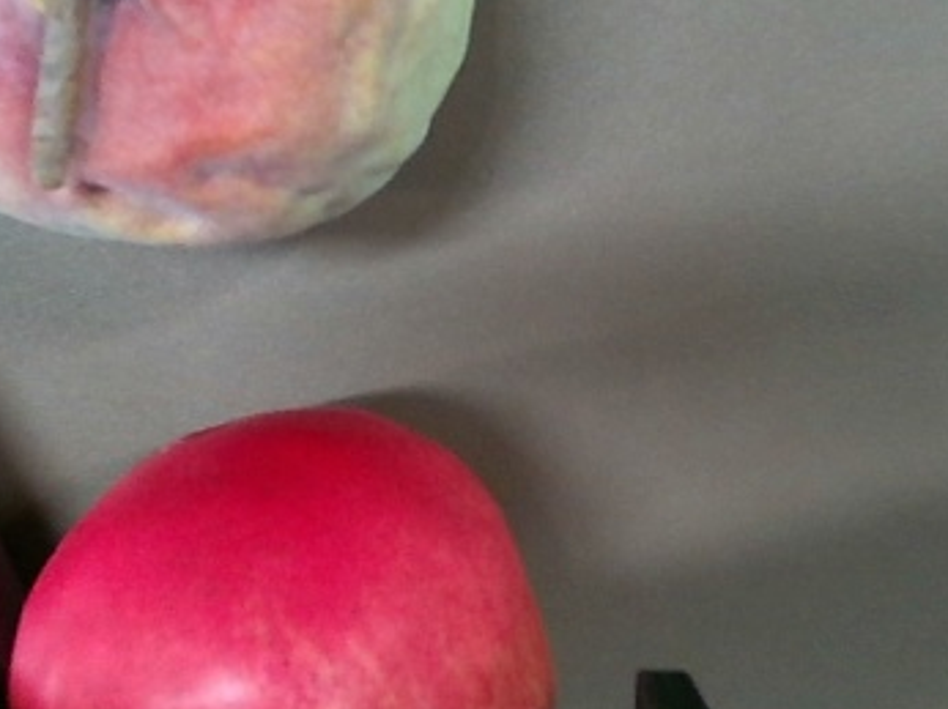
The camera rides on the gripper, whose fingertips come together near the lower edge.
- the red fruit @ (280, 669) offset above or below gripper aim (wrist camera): Up 2.2 centimetres
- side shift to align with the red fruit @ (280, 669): Left 0.4 centimetres
